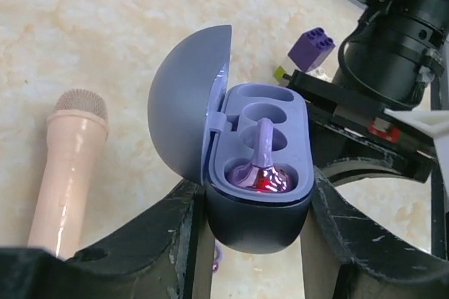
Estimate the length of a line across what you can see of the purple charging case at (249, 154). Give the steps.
Real span ≈ 6.4 cm
Endpoints: (175, 46), (301, 228)
Span in pixels = √((301 − 175)² + (228 − 46)²) = 221 px
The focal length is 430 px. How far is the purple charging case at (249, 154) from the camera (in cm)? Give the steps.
Distance from the camera = focal length × real span ÷ span in pixels = 430 × 6.4 ÷ 221 = 12.5 cm
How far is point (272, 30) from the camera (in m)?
0.606
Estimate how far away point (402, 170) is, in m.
0.269
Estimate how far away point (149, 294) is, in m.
0.065
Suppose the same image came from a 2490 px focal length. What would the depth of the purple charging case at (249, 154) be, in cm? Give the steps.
Distance from the camera = focal length × real span ÷ span in pixels = 2490 × 6.4 ÷ 221 = 72.1 cm
